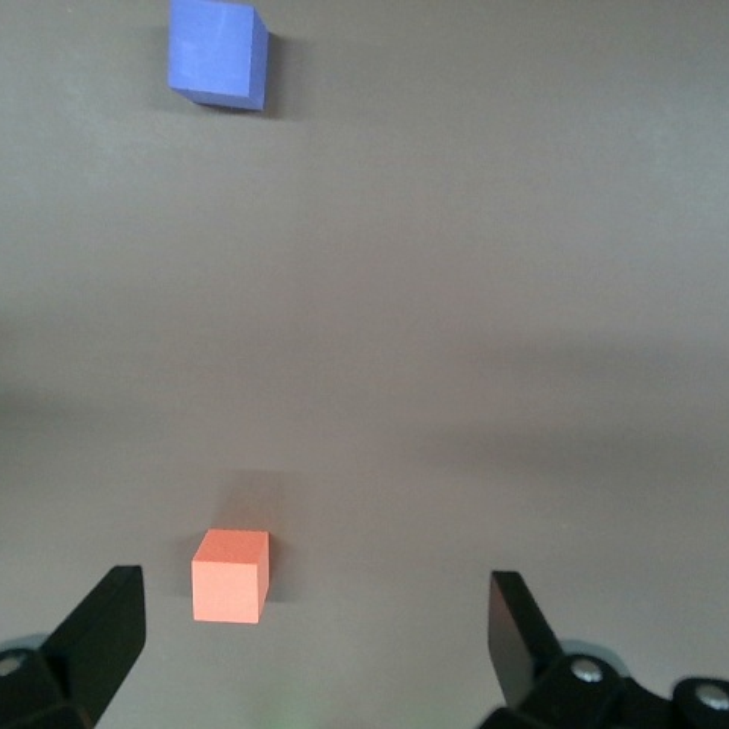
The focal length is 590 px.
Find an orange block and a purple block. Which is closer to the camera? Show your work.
Orange block: pixel (231, 574), depth ≈ 53.1 cm
Purple block: pixel (219, 53), depth ≈ 41.8 cm
Compare the depths: 41.8 < 53.1
Closer: purple block
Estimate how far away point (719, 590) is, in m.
0.590
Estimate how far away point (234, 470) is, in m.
0.562
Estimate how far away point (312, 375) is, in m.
0.537
